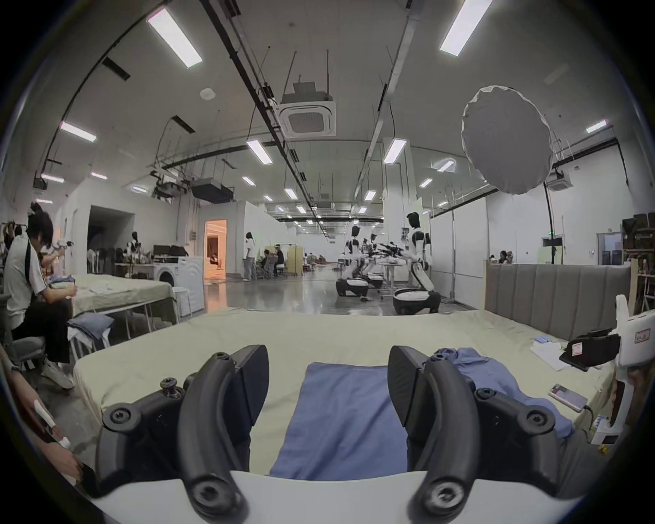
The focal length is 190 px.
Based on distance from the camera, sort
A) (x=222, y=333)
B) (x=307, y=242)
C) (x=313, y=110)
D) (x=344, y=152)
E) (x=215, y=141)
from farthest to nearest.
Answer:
1. (x=307, y=242)
2. (x=344, y=152)
3. (x=215, y=141)
4. (x=313, y=110)
5. (x=222, y=333)

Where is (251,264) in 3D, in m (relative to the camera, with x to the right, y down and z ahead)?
(-3.046, 0.078, 7.323)

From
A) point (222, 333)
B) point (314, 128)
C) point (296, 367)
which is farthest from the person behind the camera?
point (314, 128)

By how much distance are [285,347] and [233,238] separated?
759.9 cm

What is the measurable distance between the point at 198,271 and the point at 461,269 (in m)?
4.46

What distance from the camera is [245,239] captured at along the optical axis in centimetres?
735.3

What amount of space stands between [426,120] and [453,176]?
13.175 feet

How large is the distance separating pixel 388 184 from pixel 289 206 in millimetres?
4707

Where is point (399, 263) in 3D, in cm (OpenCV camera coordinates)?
(155.0, 0.6, 402.2)

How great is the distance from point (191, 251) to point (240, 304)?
5.23m

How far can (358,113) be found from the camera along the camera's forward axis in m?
4.76

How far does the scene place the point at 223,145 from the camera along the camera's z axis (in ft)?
18.62

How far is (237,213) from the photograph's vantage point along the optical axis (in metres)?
7.22

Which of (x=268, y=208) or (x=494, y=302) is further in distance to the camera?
(x=268, y=208)

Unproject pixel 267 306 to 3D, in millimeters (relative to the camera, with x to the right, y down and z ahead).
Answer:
(-1164, 850, 3569)

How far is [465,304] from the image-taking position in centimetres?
282.7

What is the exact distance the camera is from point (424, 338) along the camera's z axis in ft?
2.62

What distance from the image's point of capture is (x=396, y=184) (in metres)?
6.27

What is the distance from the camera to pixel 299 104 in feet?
8.00

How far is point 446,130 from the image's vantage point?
15.491 ft

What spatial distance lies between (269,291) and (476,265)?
15.674ft

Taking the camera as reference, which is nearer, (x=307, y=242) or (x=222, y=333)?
(x=222, y=333)

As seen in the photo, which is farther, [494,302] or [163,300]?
[163,300]
